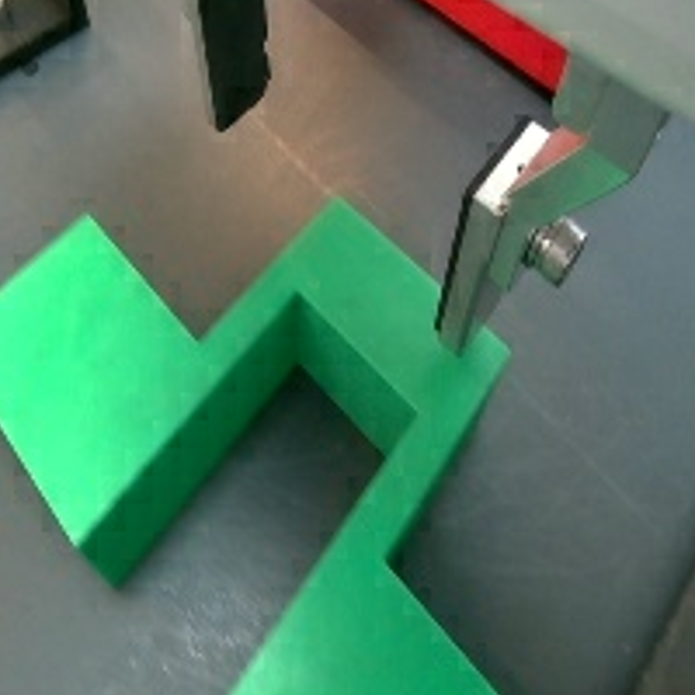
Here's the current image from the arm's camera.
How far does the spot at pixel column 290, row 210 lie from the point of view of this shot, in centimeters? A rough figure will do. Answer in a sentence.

The spot at pixel column 290, row 210 sits 20 cm from the camera.

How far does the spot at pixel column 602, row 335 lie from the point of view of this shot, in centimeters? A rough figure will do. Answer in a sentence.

The spot at pixel column 602, row 335 sits 19 cm from the camera.

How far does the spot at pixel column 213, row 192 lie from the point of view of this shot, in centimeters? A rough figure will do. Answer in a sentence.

The spot at pixel column 213, row 192 sits 20 cm from the camera.

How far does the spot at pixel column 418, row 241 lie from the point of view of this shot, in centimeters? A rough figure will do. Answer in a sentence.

The spot at pixel column 418, row 241 sits 20 cm from the camera.

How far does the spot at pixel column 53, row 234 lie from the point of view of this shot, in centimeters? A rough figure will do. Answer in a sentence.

The spot at pixel column 53, row 234 sits 19 cm from the camera.

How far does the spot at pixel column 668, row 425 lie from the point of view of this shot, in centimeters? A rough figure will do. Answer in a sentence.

The spot at pixel column 668, row 425 sits 17 cm from the camera.

